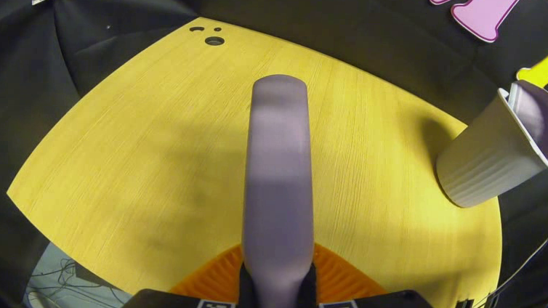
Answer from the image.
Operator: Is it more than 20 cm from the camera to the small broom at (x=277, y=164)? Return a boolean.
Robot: False
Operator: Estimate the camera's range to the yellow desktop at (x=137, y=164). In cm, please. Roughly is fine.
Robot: 31 cm.
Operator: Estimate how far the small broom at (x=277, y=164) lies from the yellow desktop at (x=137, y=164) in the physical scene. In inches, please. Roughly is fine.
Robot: 11 in.
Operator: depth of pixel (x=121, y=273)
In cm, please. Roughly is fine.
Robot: 22 cm.
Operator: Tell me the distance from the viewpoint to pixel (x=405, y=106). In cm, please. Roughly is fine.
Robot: 55 cm.
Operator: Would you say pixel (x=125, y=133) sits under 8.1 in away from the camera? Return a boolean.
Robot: False
